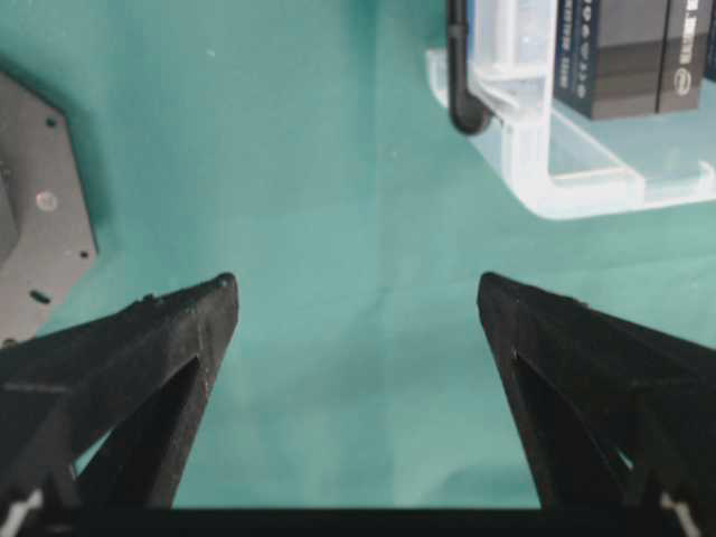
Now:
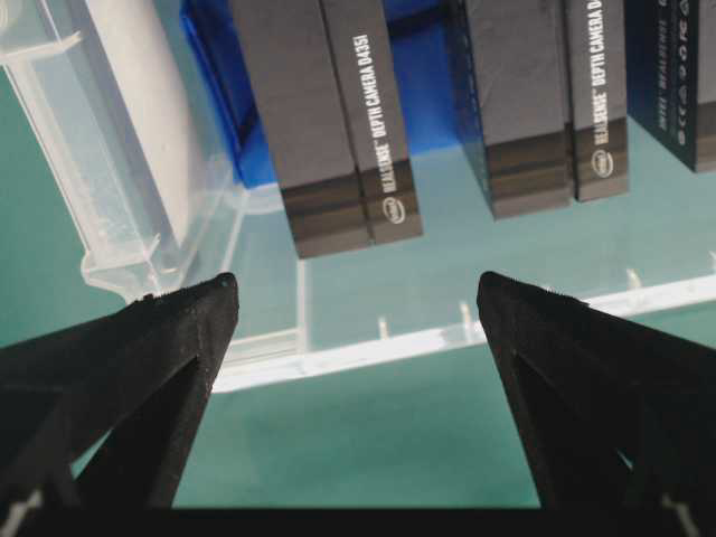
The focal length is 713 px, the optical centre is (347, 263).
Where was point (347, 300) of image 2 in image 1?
[647, 153]
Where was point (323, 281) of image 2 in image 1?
[611, 141]
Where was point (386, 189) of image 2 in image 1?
[682, 60]
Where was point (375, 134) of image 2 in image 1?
[689, 7]
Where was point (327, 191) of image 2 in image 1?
[635, 56]
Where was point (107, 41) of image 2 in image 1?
out of view
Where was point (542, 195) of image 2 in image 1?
out of view
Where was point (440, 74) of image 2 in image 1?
out of view
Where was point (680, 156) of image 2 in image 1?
out of view
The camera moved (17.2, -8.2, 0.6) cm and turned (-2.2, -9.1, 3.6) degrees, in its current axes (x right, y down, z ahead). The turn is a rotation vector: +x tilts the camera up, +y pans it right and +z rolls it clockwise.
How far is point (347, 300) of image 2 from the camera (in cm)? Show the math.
In image 1: (647, 153)
Lens distortion: small
Corrected for the turn = (647, 153) rotated by (2.2, 9.1, -3.6) degrees = (785, 90)
Disparity in x = 785 - 347 = 438 px
Pixels from centre = 785 - 347 = 438 px
Depth = (focal length * move right - pixels from centre * move ahead) / disparity = (713 * 17.2 - 438 * 0.6) / 438 = (12263.6 - 262.8) / 438 = 12000.8 / 438 = 27.4 cm
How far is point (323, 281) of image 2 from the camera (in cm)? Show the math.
In image 1: (611, 141)
Lens distortion: small
Corrected for the turn = (611, 141) rotated by (2.2, 9.1, -3.6) degrees = (742, 81)
Disparity in x = 742 - 323 = 419 px
Pixels from centre = 742 - 347 = 395 px
Depth = (focal length * move right - pixels from centre * move ahead) / disparity = (713 * 17.2 - 395 * 0.6) / 419 = (12263.6 - 237) / 419 = 12026.6 / 419 = 28.7 cm
